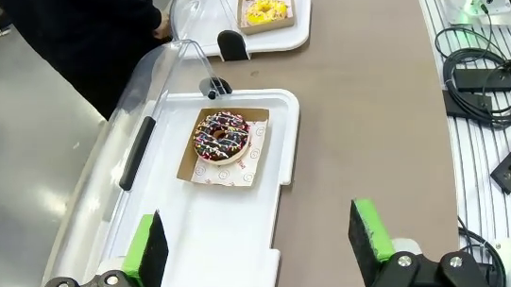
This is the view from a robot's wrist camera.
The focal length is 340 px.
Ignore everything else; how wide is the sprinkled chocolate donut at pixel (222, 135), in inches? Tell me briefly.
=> I'd put it at 3.6 in.
